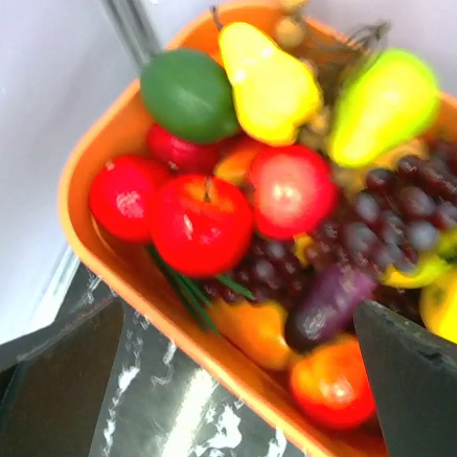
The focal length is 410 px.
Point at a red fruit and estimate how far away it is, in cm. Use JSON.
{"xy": [202, 213], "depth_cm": 28.3}
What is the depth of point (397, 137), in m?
0.29
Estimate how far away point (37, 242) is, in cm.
46.1
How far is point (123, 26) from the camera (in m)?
0.46
